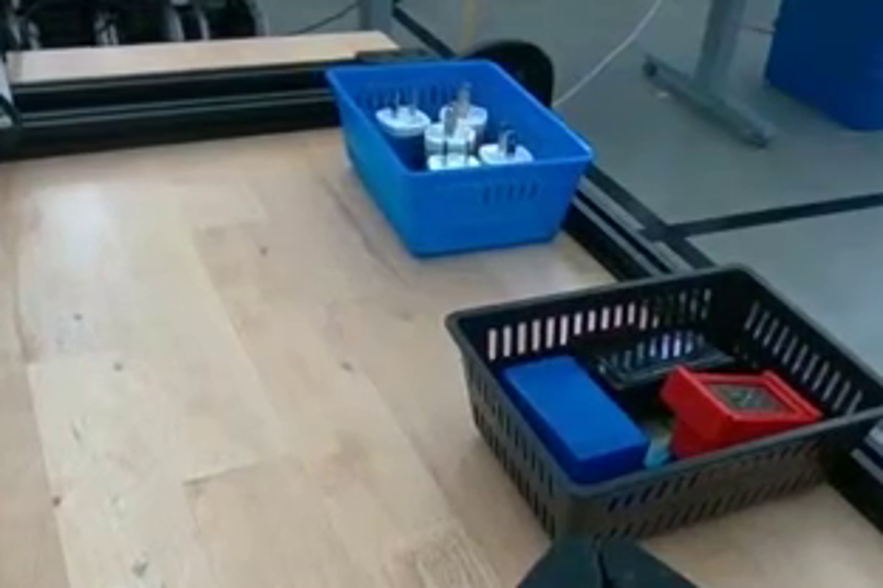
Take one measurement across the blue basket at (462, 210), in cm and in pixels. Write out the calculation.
Physical span: about 13.4 cm
Edge pixels: (354, 164), (579, 137)
Apparent span = sqrt((579 - 354)^2 + (164 - 137)^2) = 227 px
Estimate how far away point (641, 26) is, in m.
3.66
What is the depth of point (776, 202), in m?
2.57
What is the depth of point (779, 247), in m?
2.40
